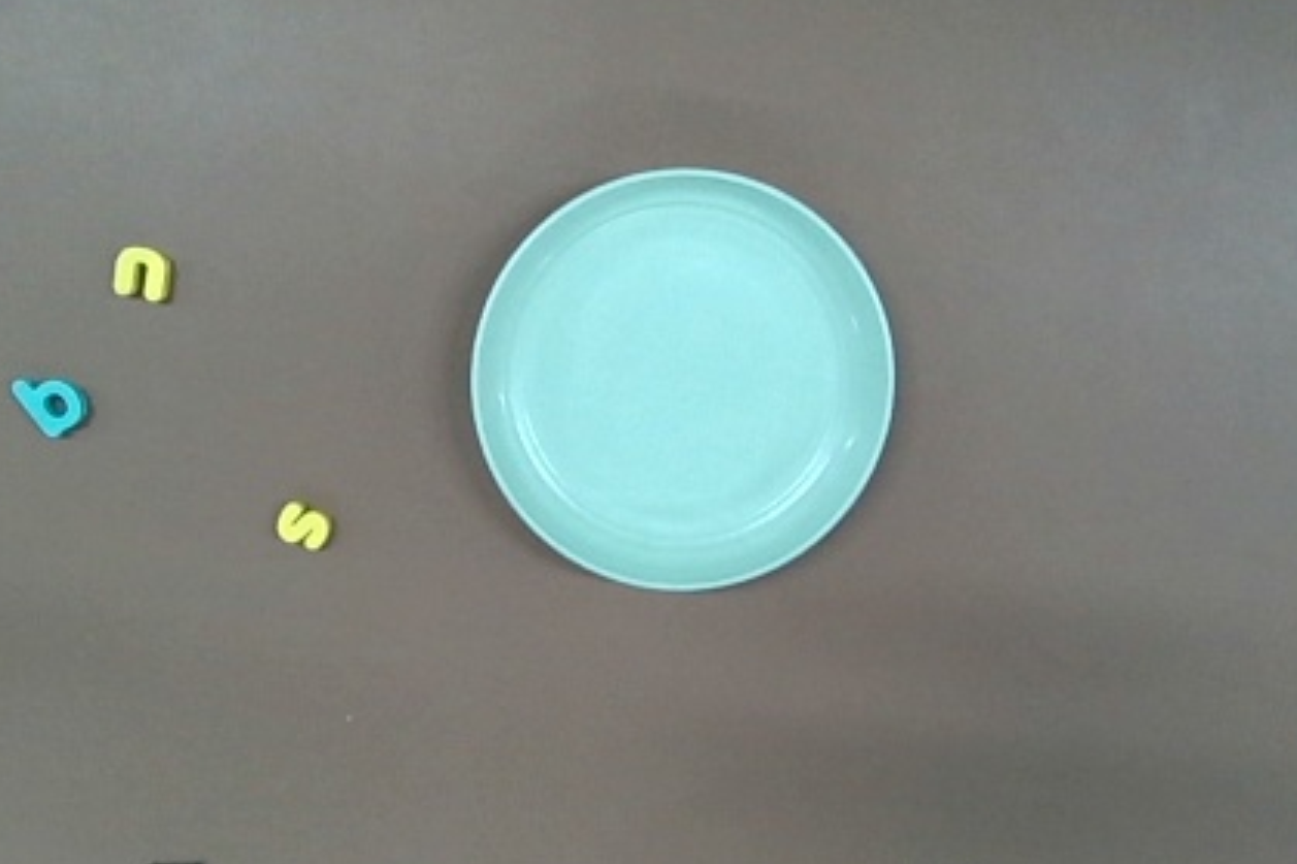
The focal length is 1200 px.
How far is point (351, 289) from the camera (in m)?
0.573
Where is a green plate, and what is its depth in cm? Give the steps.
Position in the image: (682, 379)
Edge pixels: (472, 380), (896, 380)
Apparent span = 896 − 472 = 424 px
True span ≈ 19.9 cm
Depth = focal length × true span / apparent span = 1200 × 19.9 / 424 = 56.3 cm
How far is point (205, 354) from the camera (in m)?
0.576
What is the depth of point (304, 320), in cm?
57.5
